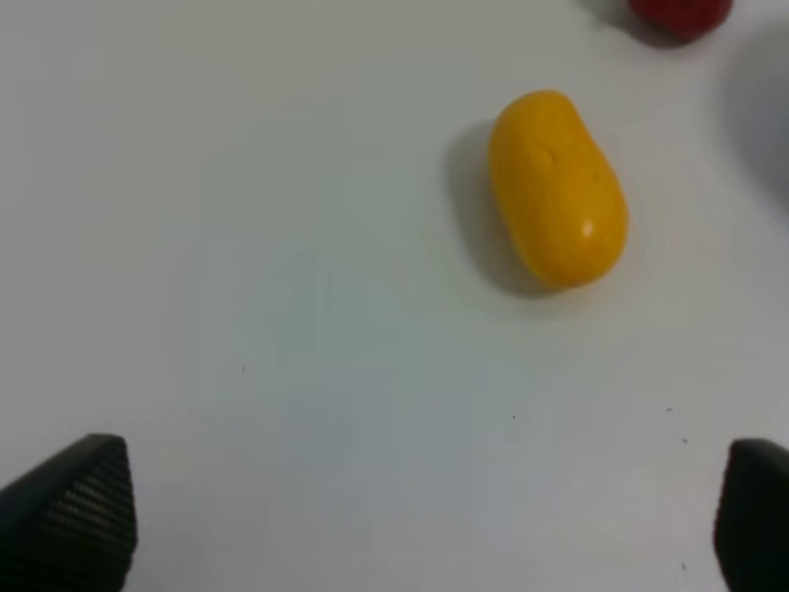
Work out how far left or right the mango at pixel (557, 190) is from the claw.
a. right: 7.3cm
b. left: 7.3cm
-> a
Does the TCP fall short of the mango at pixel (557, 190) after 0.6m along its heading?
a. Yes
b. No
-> b
